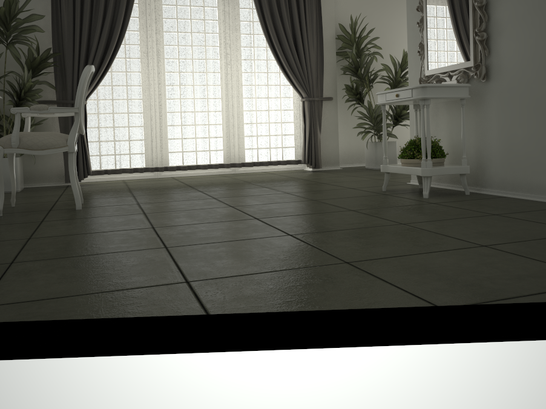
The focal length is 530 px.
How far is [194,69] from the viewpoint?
6478 mm

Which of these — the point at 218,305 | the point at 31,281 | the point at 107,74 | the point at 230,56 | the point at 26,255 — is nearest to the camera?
the point at 218,305

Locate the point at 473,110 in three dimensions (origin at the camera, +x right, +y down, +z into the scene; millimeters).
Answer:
(1508, -706, 3952)

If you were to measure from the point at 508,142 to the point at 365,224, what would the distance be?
4.97ft

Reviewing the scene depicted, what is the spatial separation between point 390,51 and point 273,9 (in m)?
2.08

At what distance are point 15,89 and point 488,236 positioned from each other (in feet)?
16.0

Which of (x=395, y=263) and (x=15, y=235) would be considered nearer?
(x=395, y=263)

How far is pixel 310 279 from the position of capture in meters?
1.79

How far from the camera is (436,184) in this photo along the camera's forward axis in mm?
4490

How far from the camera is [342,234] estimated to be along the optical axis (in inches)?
100

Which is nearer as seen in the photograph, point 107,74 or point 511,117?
point 511,117

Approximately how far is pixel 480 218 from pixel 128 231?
73.4 inches

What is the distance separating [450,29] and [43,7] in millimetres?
4488

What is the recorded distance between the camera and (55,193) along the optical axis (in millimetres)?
5228

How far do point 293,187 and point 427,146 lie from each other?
1.48 meters

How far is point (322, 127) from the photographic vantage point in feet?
23.3

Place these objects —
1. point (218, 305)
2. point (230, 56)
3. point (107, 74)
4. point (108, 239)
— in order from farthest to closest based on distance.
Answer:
point (230, 56)
point (107, 74)
point (108, 239)
point (218, 305)

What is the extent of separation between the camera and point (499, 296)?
153 centimetres

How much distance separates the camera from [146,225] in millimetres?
3047

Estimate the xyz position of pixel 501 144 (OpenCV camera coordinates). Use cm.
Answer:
(161, -42, 371)

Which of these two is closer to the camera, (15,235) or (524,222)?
(524,222)

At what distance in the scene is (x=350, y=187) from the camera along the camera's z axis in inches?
184

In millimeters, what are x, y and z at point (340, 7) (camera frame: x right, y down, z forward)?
(954, -2778, 7315)
